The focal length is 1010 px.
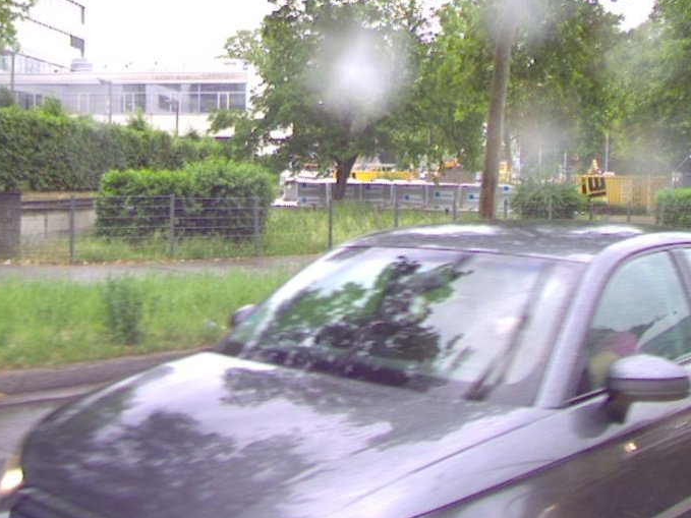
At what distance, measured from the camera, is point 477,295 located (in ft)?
14.9

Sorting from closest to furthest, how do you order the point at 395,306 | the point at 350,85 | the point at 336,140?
the point at 395,306 < the point at 350,85 < the point at 336,140

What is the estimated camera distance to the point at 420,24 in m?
36.9

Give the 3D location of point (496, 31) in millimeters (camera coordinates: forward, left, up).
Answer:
(19262, -2732, 4106)

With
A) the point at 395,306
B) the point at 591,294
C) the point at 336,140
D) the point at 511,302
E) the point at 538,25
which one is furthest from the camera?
the point at 336,140

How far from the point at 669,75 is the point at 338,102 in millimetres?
10586

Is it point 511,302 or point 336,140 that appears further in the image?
point 336,140

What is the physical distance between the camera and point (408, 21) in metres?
35.3

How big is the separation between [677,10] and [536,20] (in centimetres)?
965

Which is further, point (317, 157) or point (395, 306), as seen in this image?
point (317, 157)

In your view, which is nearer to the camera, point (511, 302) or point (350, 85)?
point (511, 302)

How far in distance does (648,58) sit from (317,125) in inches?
532

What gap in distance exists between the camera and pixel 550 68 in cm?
1824

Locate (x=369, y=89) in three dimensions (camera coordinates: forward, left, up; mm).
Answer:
(35183, -758, 5665)

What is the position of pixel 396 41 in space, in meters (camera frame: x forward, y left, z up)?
(34.47, -1.64, 7.12)

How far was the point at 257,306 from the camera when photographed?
399 centimetres

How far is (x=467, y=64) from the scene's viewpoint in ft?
64.8

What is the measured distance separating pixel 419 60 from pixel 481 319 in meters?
32.2

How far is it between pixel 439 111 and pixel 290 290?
106ft

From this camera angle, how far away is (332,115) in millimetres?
35628

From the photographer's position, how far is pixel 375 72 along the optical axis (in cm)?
3604

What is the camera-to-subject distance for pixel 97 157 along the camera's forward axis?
27688mm

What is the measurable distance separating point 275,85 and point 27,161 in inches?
597
